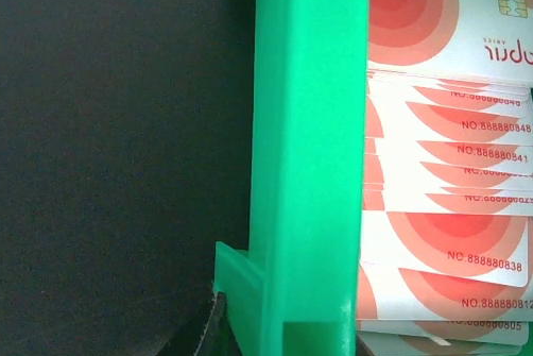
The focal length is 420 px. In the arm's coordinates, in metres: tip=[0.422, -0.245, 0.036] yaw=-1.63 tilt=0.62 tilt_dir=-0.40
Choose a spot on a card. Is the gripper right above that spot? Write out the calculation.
Card: at (478, 247)
Spot straight below the gripper: (265, 319)
Offset right in the picture ≈ 0.071 m
Offset up in the picture ≈ 0.015 m
Picture right, in the arm's axes = (cos(yaw), sin(yaw)) = (cos(-1.63), sin(-1.63)) = (-0.059, -0.998)
Picture up, in the arm's axes = (-sin(yaw), cos(yaw)) = (0.998, -0.059)
Move = offset right · picture right + offset up · picture up = 0.071 · (-0.059, -0.998) + 0.015 · (0.998, -0.059) = (0.011, -0.072) m
Target = tip + move = (0.422, -0.245) + (0.011, -0.072) = (0.433, -0.317) m
Length of the move = √(0.011² + (-0.072)²) = 0.073 m
Lined up (within 0.02 m)? 0.073 ≥ 0.02, so no
